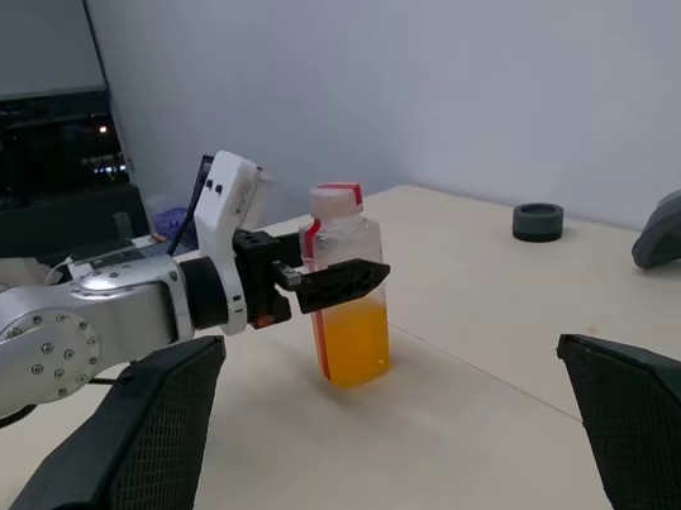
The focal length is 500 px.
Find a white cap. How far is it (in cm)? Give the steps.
Position in the image: (332, 199)
Edges: (311, 202), (362, 199)
Span in the image = √((362 - 311)² + (202 - 199)²) = 51 px
True span ≈ 3.7 cm
Depth = focal length · true span / span in the image = 500 · 3.7 / 51 = 36.3 cm
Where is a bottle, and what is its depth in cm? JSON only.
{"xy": [352, 342], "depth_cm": 39.2}
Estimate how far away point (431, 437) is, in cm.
34.8
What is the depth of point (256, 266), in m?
0.333
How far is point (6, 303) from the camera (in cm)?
26.7
